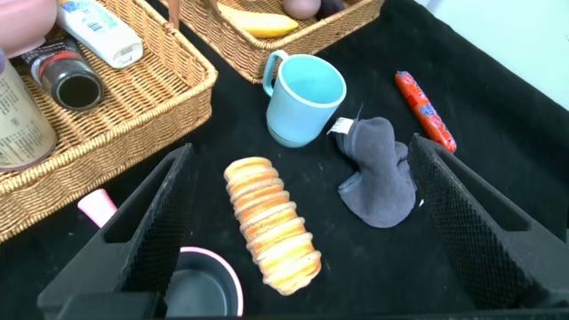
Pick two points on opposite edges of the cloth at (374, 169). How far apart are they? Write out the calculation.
Actual size ≈ 13.8 cm
Edge pixels: (369, 119), (380, 227)
Size in the image = √((380 - 369)² + (227 - 119)²) = 109 px
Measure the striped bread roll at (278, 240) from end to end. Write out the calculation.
Actual size ≈ 14.1 cm
Edge pixels: (238, 160), (301, 286)
Size in the image = √((301 - 238)² + (286 - 160)²) = 141 px
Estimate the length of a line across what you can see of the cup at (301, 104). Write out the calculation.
Actual size ≈ 11.2 cm
Edge pixels: (294, 147), (309, 55)
Size in the image = √((309 - 294)² + (147 - 55)²) = 93 px
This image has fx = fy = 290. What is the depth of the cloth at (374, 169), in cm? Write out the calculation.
Depth = focal length · actual size / size in the image = 290 · 13.8 / 109 = 36.7 cm
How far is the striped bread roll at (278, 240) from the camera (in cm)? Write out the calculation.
Depth = focal length · actual size / size in the image = 290 · 14.1 / 141 = 29.0 cm
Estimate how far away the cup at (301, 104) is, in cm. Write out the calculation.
Depth = focal length · actual size / size in the image = 290 · 11.2 / 93 = 34.9 cm
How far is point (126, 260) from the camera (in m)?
0.07
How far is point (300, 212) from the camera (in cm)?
33.4
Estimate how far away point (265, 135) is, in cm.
37.9
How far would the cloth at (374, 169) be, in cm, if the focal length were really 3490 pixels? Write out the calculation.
Depth = focal length · actual size / size in the image = 3490 · 13.8 / 109 = 441.9 cm
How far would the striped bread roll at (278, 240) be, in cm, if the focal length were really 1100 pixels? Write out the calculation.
Depth = focal length · actual size / size in the image = 1100 · 14.1 / 141 = 110.0 cm
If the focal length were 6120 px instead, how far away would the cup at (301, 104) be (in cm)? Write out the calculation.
Depth = focal length · actual size / size in the image = 6120 · 11.2 / 93 = 737.0 cm
